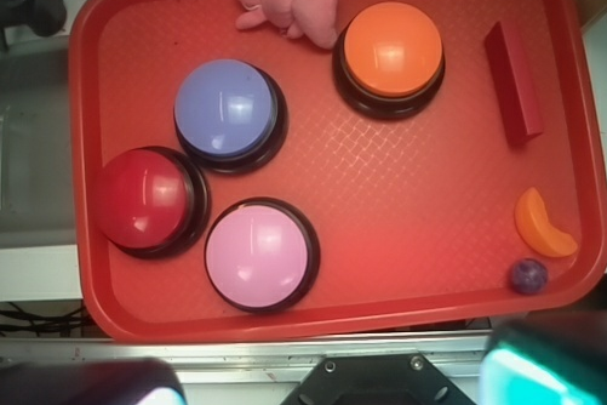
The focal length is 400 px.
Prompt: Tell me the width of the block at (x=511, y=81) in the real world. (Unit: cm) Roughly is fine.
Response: 3 centimetres.

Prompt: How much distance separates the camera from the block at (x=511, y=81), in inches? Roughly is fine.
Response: 12 inches.

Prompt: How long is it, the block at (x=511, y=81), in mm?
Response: 92 millimetres.

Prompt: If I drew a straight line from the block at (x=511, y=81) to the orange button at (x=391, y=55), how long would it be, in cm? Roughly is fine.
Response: 9 centimetres.

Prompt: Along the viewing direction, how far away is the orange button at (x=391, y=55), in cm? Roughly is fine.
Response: 28 centimetres.

